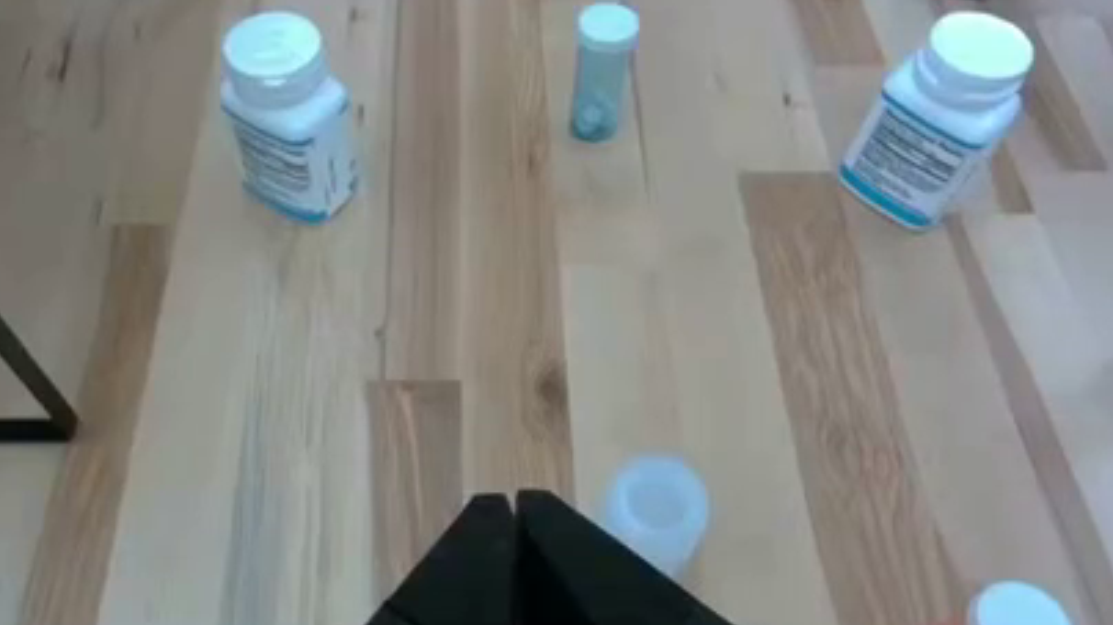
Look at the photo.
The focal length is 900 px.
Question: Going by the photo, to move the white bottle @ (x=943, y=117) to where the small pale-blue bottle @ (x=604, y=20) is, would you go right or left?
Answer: Left.

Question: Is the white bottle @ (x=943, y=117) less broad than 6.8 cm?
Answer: Yes.

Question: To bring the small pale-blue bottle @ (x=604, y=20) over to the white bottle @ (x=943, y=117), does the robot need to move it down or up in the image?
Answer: Down.

